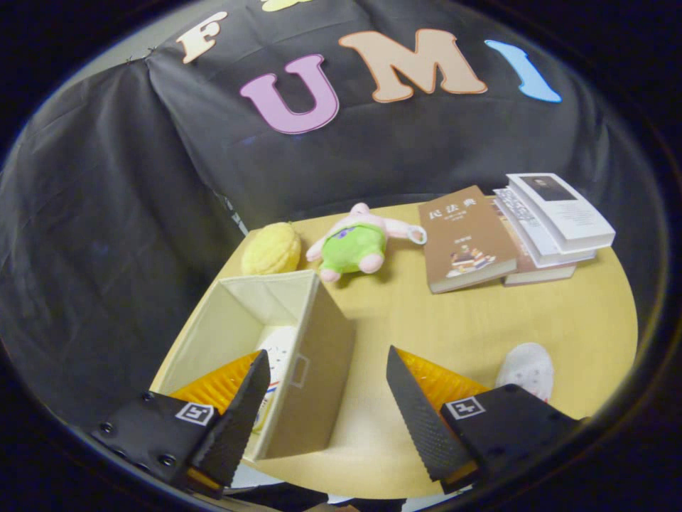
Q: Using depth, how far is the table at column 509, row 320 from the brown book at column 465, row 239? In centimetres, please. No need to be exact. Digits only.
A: 19
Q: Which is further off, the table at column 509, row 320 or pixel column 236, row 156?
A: pixel column 236, row 156
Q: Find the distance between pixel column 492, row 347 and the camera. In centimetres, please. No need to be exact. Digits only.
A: 28
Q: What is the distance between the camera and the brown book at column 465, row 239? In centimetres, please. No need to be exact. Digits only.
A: 40
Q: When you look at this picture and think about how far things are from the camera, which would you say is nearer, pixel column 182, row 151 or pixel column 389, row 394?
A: pixel column 389, row 394
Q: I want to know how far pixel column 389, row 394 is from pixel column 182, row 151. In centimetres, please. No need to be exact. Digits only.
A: 112
